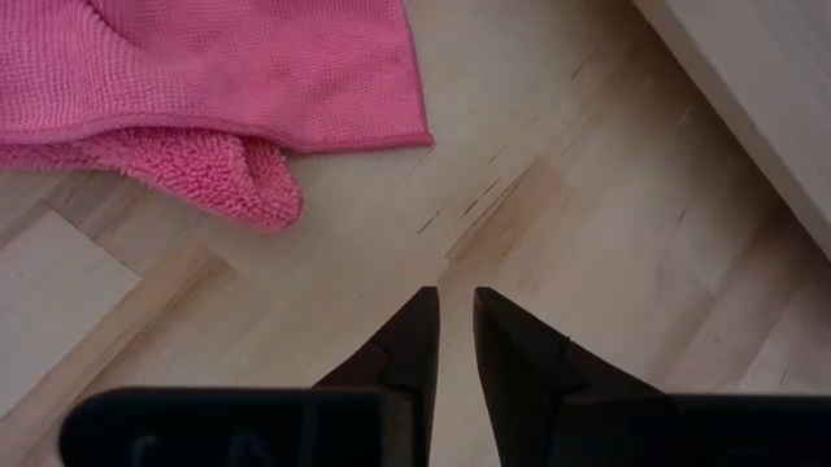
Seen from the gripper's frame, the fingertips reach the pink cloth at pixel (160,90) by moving 9.3 centimetres left, 5.4 centimetres up and 4.4 centimetres forward.
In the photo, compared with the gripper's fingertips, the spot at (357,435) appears lower.
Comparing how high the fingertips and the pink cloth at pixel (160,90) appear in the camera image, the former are lower.
